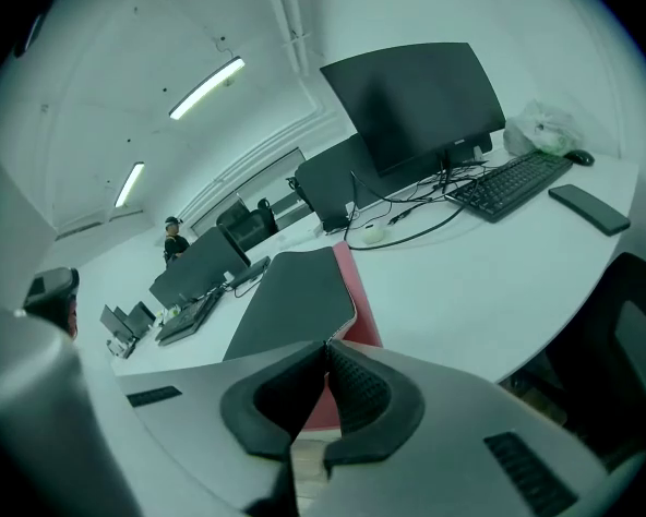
Input: Estimate how far from the lens the spot at pixel [190, 216] is. Answer in a sentence.
Output: The camera is separated from the spot at pixel [190, 216] by 3.44 meters.
Input: I'd like to know which is nearer the camera: the spot at pixel [475, 290] or the spot at pixel [259, 187]. Answer in a sentence.
Output: Between the spot at pixel [475, 290] and the spot at pixel [259, 187], the one more in the foreground is the spot at pixel [475, 290].
Input: Find the depth of the spot at pixel [470, 327]. Answer in a sentence.
Output: The camera is separated from the spot at pixel [470, 327] by 0.12 meters.
